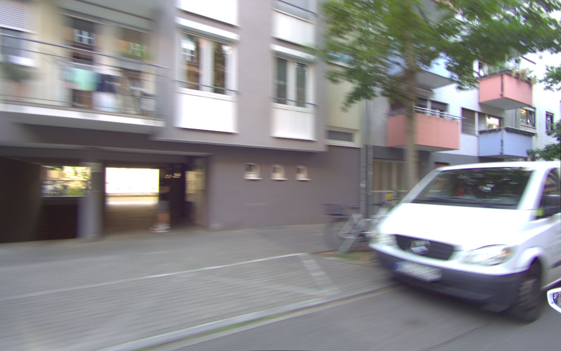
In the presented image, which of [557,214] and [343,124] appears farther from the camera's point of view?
[343,124]

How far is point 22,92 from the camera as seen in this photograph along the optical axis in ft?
16.6

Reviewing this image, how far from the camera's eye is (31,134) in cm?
595

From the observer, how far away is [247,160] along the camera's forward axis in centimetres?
861

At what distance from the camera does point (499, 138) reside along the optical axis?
13.9 meters

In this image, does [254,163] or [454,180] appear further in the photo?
[254,163]

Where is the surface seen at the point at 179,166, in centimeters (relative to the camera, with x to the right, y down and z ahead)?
(-432, -43, 1207)

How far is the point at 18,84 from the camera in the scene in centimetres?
502

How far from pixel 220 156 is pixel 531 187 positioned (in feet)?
21.7

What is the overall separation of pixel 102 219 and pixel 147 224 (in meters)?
2.29

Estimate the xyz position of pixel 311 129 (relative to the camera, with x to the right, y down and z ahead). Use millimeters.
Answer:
(899, -1453, 9032)

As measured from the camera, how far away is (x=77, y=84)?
5758 mm

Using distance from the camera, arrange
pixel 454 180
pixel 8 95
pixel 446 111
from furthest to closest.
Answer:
pixel 446 111 > pixel 8 95 > pixel 454 180

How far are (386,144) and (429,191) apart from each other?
718 centimetres

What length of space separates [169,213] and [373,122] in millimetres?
8715

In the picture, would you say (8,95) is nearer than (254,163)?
Yes

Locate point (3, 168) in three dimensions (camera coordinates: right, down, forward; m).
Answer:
(-9.70, -0.30, 10.02)

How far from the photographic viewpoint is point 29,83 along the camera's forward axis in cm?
588

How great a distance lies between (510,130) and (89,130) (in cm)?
1767

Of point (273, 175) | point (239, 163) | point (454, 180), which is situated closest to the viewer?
point (454, 180)

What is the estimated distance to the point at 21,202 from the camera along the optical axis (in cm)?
1200

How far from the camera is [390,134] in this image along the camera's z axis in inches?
441

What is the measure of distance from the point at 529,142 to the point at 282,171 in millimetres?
18455
